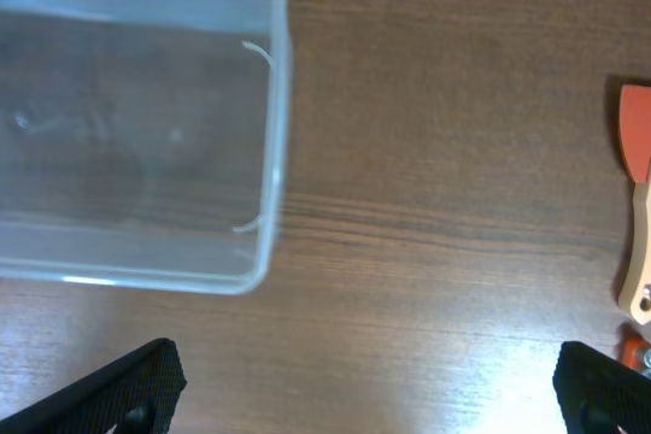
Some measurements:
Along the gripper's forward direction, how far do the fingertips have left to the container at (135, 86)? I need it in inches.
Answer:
Estimated 9.7 inches.
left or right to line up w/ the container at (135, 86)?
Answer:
Going by the photo, left.
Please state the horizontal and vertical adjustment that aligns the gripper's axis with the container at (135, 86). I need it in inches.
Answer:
It's 7.2 inches left and 1.5 inches up.
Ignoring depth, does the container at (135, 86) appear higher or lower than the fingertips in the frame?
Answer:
In the frame, the container at (135, 86) appears higher than the fingertips.
